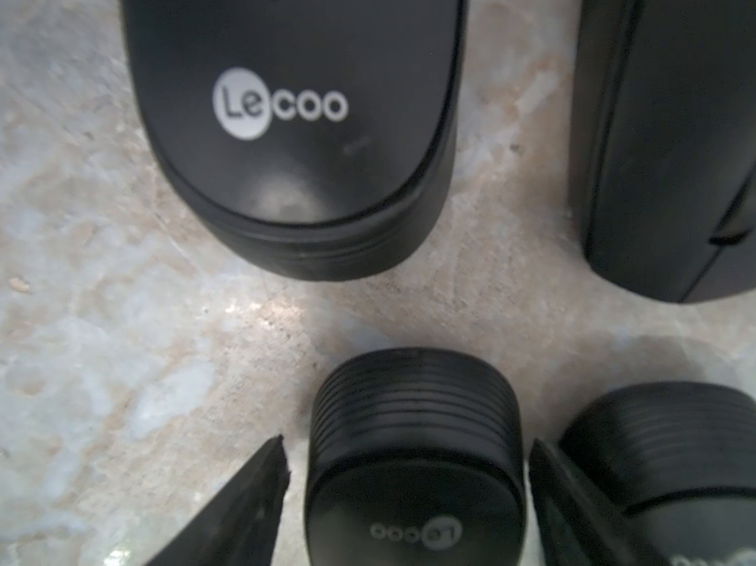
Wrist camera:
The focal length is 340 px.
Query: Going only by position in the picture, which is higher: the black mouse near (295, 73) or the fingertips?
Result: the black mouse near (295, 73)
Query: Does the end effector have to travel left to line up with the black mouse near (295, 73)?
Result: yes
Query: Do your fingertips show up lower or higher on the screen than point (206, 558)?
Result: higher
